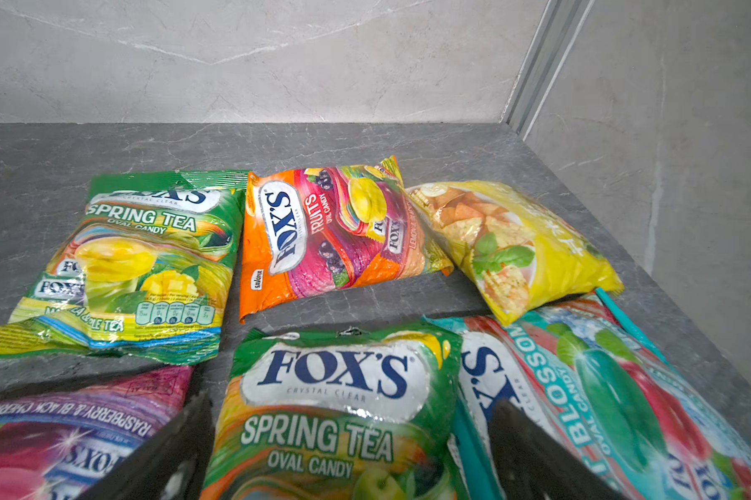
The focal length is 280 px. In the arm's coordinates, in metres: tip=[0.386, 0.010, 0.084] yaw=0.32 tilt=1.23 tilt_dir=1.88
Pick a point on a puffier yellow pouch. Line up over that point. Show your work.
Puffier yellow pouch: at (511, 250)
Where the gripper would land: (346, 437)
Error right in the picture ≈ 0.107 m
Error up in the picture ≈ 0.096 m
Picture right, in the arm's axes = (cos(yaw), sin(yaw)) = (cos(0.32), sin(0.32)) = (0.949, 0.315)
Picture up, in the arm's axes = (-sin(yaw), cos(yaw)) = (-0.315, 0.949)
Move = error right × picture right + error up × picture up = 0.107 × (0.949, 0.315) + 0.096 × (-0.315, 0.949) = (0.071, 0.125) m
Target = tip + move = (0.386, 0.010) + (0.071, 0.125) = (0.457, 0.135) m
Distance to move = √(0.071² + 0.125²) = 0.144 m
Lined up already (within 0.02 m)? 0.144 ≥ 0.02, so no
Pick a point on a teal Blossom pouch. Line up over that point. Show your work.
Teal Blossom pouch: at (599, 390)
Where the gripper would land: (346, 437)
Error right in the picture ≈ 0.135 m
Error up in the picture ≈ 0.023 m
Picture right, in the arm's axes = (cos(yaw), sin(yaw)) = (cos(0.32), sin(0.32)) = (0.949, 0.315)
Picture up, in the arm's axes = (-sin(yaw), cos(yaw)) = (-0.315, 0.949)
Move = error right × picture right + error up × picture up = 0.135 × (0.949, 0.315) + 0.023 × (-0.315, 0.949) = (0.121, 0.064) m
Target = tip + move = (0.386, 0.010) + (0.121, 0.064) = (0.507, 0.074) m
Distance to move = √(0.121² + 0.064²) = 0.137 m
Lined up already (within 0.02 m)? 0.137 ≥ 0.02, so no
